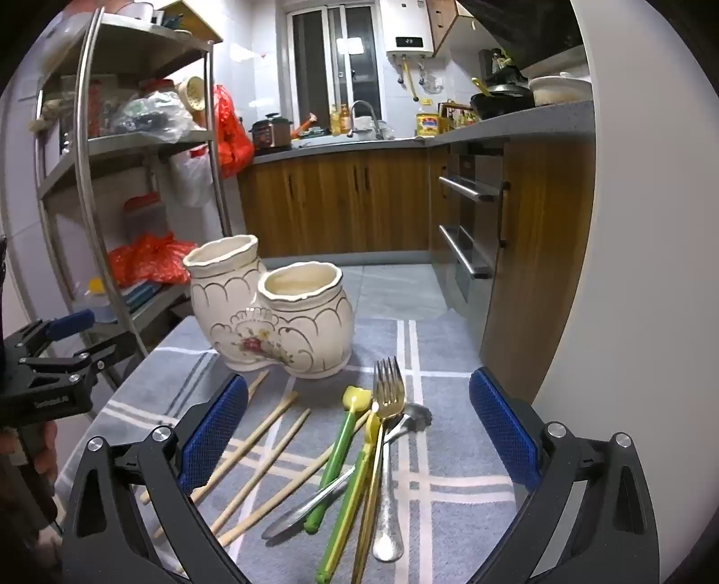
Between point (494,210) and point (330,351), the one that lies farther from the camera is point (494,210).
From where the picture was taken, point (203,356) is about thirty centimetres away.
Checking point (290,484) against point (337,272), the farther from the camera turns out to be point (337,272).
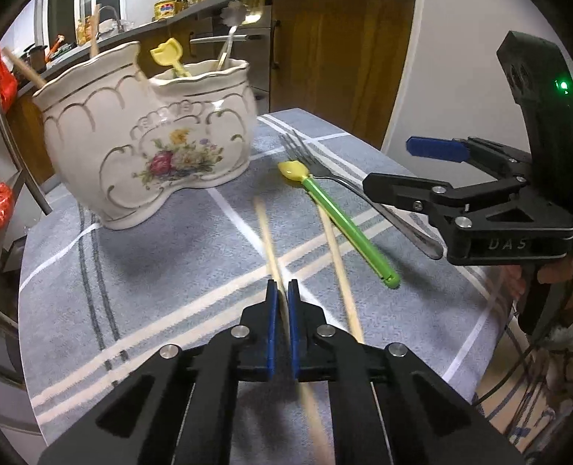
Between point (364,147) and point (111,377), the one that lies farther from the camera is point (364,147).
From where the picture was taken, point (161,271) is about thirteen centimetres away.
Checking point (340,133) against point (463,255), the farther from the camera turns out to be point (340,133).
